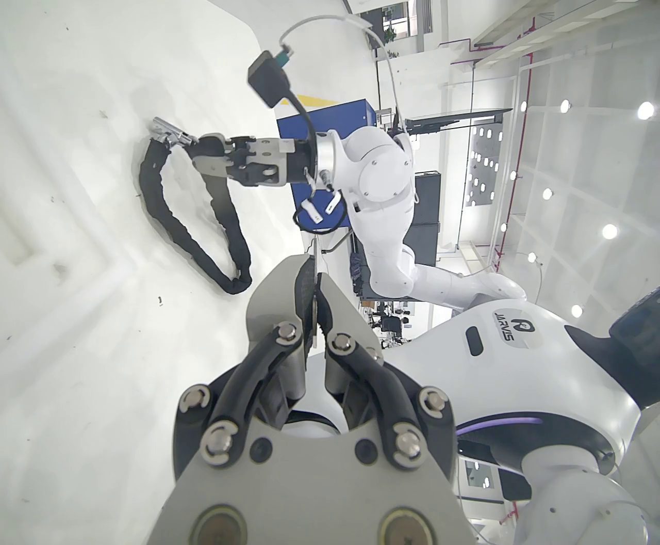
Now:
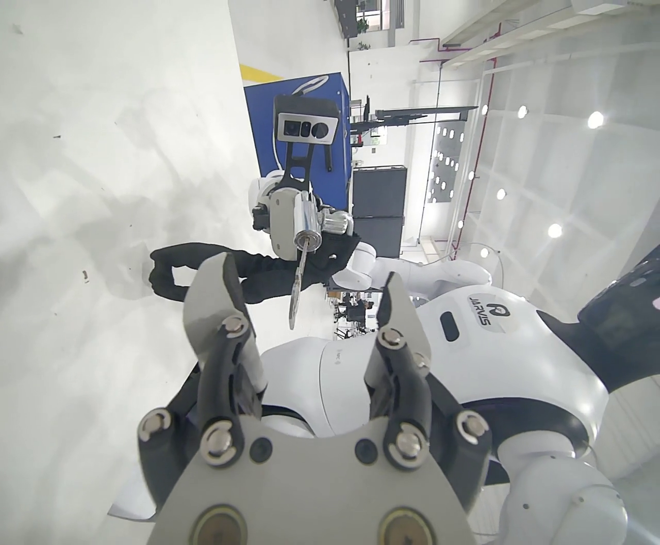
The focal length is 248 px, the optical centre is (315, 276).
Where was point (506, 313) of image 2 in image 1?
[531, 328]
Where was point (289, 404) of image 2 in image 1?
[321, 411]
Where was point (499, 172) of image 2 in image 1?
[544, 171]
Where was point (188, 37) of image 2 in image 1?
[230, 92]
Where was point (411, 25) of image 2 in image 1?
[439, 28]
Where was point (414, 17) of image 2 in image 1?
[443, 20]
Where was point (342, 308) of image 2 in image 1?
[377, 318]
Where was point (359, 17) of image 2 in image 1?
[385, 27]
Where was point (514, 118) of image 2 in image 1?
[557, 113]
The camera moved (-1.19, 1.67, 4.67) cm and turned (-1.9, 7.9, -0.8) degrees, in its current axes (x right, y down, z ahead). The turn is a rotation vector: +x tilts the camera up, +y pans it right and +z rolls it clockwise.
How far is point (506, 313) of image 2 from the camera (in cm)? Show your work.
Same point in image 1: (531, 328)
Lens distortion: too large to triangulate
Depth by eye: about 38.6 cm
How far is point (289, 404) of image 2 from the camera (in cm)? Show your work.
Same point in image 1: (321, 411)
Lens distortion: small
With the camera's turn undone = (321, 411) rotated by (1.9, -7.9, 0.8) degrees = (285, 401)
Shift in x = 285 - 289 = -4 px, too small to triangulate
Depth by eye: about 50.3 cm
